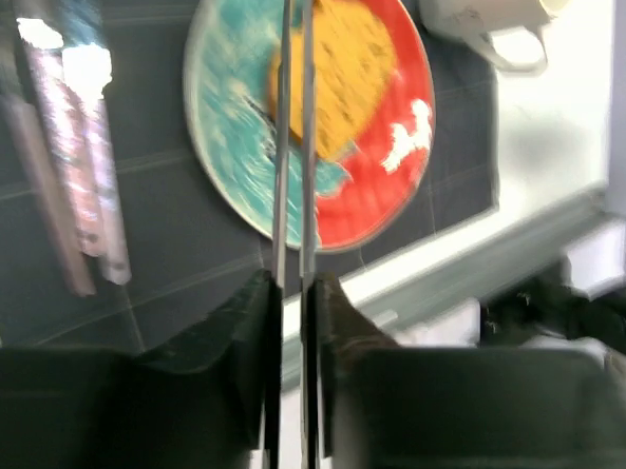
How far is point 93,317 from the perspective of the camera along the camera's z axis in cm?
26.2

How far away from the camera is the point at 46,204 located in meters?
0.234

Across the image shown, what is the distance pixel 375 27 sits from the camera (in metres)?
0.309

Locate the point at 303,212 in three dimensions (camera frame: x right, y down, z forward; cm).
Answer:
(-0.7, -1.7, 31.5)

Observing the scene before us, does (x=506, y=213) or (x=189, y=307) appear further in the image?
(x=506, y=213)

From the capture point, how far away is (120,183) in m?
0.258

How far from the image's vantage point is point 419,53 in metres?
0.351

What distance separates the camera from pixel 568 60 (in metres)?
0.530

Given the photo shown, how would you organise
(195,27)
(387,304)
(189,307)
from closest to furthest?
(195,27)
(189,307)
(387,304)

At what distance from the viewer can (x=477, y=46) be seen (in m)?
0.364

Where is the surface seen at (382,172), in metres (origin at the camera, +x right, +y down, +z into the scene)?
(0.061, -0.054, 0.362)

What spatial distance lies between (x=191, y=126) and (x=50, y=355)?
0.785 feet

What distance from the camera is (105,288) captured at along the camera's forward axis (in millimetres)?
262

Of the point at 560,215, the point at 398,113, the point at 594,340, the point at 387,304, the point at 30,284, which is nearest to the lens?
the point at 30,284

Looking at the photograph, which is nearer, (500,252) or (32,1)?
(32,1)

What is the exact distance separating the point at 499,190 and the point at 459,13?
0.726ft

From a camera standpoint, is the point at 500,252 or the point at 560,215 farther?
the point at 560,215

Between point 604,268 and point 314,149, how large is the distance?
2.030ft

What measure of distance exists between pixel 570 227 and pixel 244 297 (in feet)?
2.057

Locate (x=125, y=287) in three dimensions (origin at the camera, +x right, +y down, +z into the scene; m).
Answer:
(-0.123, 0.035, 0.270)

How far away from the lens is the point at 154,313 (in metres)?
0.284

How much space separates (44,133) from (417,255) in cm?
33.1

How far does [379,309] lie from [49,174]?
29.6 cm
